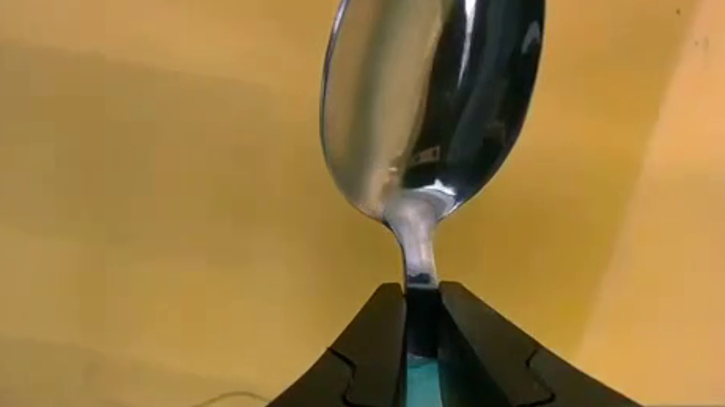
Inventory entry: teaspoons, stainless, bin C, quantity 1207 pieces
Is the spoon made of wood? No, the spoon is shiny metal.
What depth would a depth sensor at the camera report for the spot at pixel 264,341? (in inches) 5.1 inches.
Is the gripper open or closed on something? Closed on the spoon's handle
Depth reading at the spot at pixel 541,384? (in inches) 2.5 inches.
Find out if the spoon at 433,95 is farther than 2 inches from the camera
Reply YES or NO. YES.
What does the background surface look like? A plain yellowish-orange surface
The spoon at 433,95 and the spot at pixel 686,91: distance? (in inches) 2.4 inches.
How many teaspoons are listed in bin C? The entry lists 1207 pieces.
